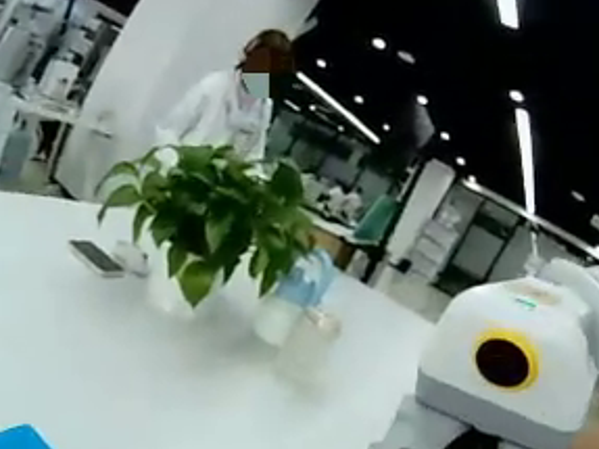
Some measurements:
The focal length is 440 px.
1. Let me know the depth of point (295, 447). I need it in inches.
22.0 in
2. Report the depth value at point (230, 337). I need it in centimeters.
81.3 cm
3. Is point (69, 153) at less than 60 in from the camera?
no
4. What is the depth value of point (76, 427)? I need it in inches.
16.3 in
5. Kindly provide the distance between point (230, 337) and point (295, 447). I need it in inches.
11.7 in
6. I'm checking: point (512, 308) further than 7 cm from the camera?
yes
